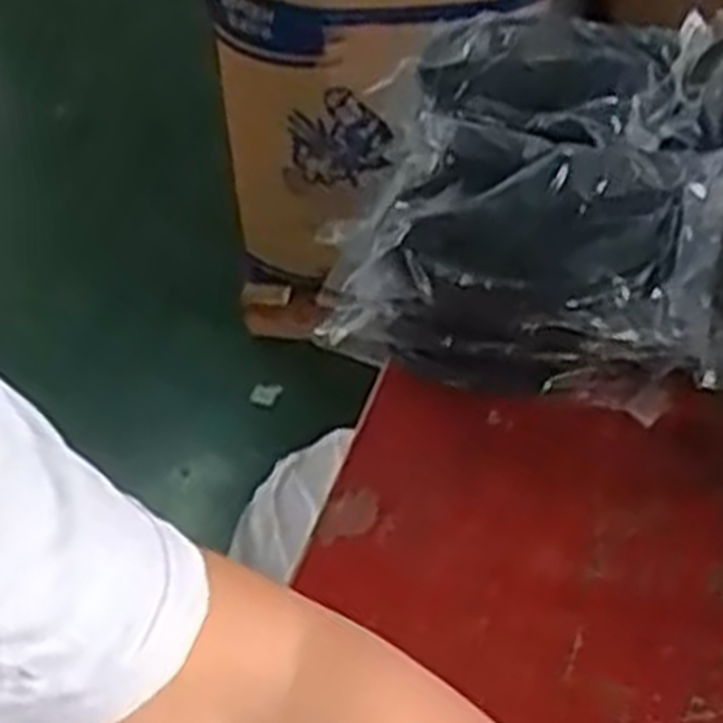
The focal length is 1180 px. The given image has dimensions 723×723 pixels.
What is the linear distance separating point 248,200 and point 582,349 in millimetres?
1290

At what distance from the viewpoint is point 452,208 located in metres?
0.956

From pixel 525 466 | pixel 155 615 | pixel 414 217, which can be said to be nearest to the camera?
pixel 155 615

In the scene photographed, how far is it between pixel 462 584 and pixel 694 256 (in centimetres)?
30.3

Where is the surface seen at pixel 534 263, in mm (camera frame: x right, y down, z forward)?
(132, -72, 903)

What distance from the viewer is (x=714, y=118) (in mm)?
1047

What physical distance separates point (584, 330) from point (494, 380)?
0.255 ft

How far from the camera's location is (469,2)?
1714mm

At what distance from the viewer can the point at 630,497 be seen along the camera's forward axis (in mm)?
818

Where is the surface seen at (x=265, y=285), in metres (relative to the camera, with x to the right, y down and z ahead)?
(-0.173, -0.134, 2.227)

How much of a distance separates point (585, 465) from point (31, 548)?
0.618m

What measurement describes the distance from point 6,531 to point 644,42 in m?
1.012

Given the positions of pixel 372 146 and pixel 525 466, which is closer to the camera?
pixel 525 466

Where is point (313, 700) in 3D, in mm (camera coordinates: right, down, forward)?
(-15, 107, 364)

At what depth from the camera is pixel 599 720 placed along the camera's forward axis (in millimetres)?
679

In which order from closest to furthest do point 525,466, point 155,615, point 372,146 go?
point 155,615, point 525,466, point 372,146

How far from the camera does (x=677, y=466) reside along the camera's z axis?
845 mm

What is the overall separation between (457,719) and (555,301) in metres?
0.535

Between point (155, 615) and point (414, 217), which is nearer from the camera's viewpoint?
point (155, 615)

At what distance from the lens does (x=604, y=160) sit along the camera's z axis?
996 millimetres

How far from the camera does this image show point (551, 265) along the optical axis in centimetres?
90.1

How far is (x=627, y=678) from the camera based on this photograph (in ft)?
2.286

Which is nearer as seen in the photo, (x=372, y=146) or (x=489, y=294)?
(x=489, y=294)
